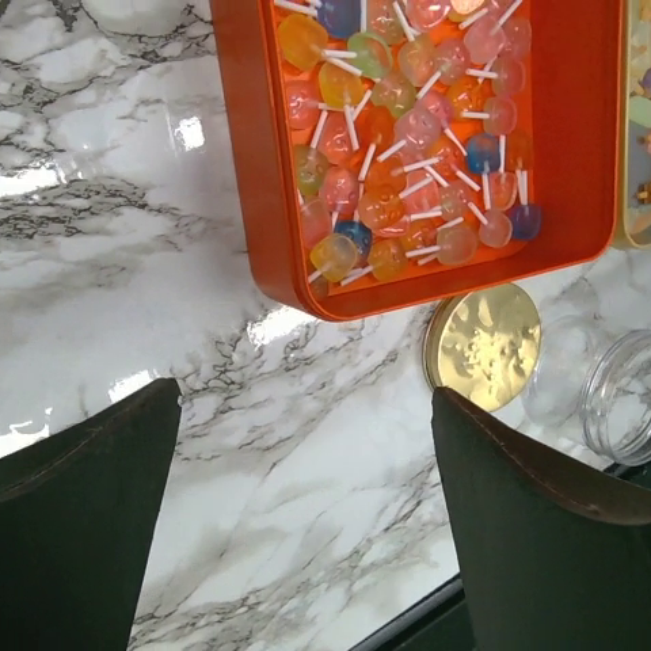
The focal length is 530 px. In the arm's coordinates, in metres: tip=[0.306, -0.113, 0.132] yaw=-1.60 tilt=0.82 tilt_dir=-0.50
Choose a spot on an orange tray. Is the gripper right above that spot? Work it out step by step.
Orange tray: at (570, 105)
Where the gripper would land: (205, 335)
Error right in the image ≈ 0.194 m
Error up in the image ≈ 0.118 m
Image right, in the arm's axes = (cos(yaw), sin(yaw)) = (cos(-1.60), sin(-1.60)) = (-0.029, -1.000)
Image up, in the arm's axes = (-sin(yaw), cos(yaw)) = (1.000, -0.029)
Move = error right × image right + error up × image up = 0.194 × (-0.029, -1.000) + 0.118 × (1.000, -0.029) = (0.112, -0.197) m
New position = tip + move = (0.306, -0.113) + (0.112, -0.197) = (0.418, -0.310) m
Distance to move = √(0.112² + (-0.197)²) = 0.227 m
Lined up (within 0.02 m)? 0.227 ≥ 0.02, so no
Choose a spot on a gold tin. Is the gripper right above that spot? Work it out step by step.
Gold tin: at (482, 342)
Where the gripper would land: (205, 335)
Error right in the image ≈ 0.162 m
Error up in the image ≈ -0.015 m
Image right, in the arm's axes = (cos(yaw), sin(yaw)) = (cos(-1.60), sin(-1.60)) = (-0.029, -1.000)
Image up, in the arm's axes = (-sin(yaw), cos(yaw)) = (1.000, -0.029)
Move = error right × image right + error up × image up = 0.162 × (-0.029, -1.000) + (-0.015) × (1.000, -0.029) = (-0.020, -0.162) m
New position = tip + move = (0.306, -0.113) + (-0.020, -0.162) = (0.286, -0.275) m
Distance to move = √((-0.020)² + (-0.162)²) = 0.163 m
Lined up (within 0.02 m)? 0.163 ≥ 0.02, so no
